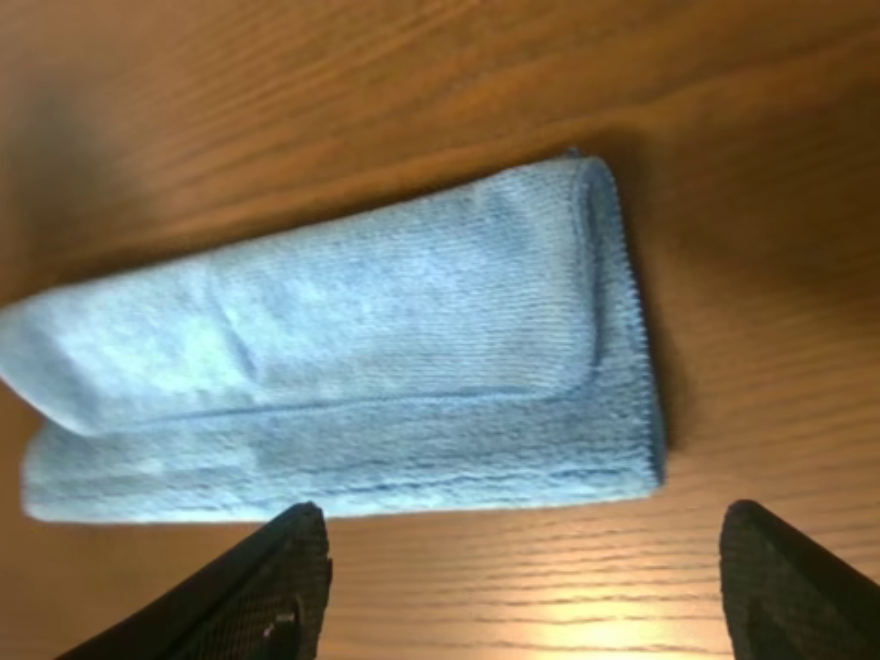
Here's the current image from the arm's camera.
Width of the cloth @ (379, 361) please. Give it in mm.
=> 103 millimetres
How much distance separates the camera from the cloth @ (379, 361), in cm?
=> 21.5 centimetres
